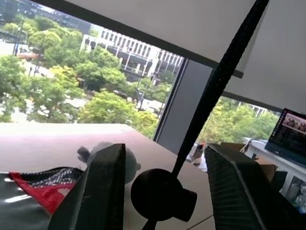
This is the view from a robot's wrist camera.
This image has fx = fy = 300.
Looking at the point at <216, 83> and the point at <1, 195>, what sits nearer the lens is the point at <216, 83>.
From the camera's viewpoint, the closer of the point at <36, 200> and the point at <276, 194> is the point at <276, 194>.
Between the point at <146, 141> and the point at <240, 177>, the one closer to the camera is the point at <240, 177>.
